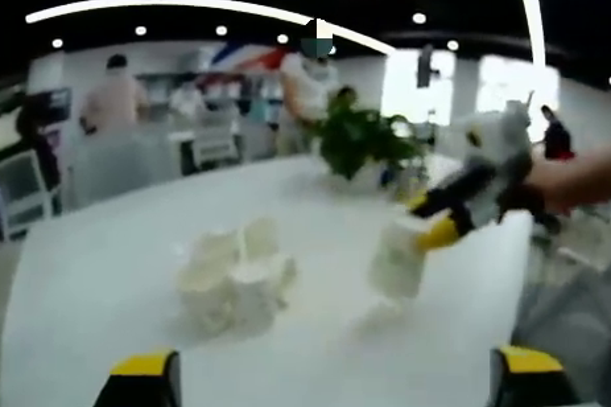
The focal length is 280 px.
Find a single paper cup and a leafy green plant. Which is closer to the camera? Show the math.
Single paper cup: pixel (397, 263), depth ≈ 30.6 cm
Leafy green plant: pixel (363, 140), depth ≈ 80.7 cm
Compare the depths: 30.6 < 80.7
Closer: single paper cup
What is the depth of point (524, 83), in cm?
341.1
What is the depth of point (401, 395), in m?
0.28
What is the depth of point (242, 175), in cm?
112.0
